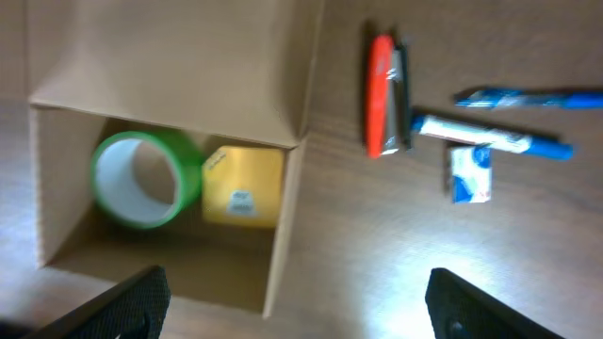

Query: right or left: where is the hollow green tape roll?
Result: left
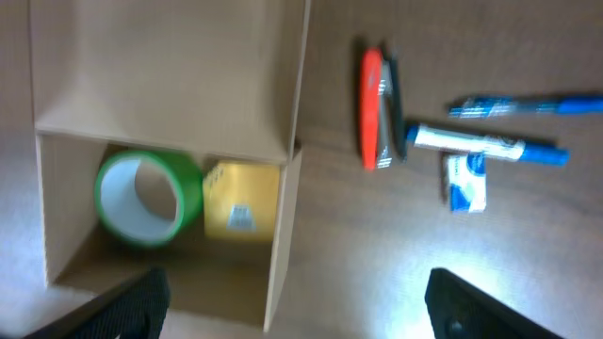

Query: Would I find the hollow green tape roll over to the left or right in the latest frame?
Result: left
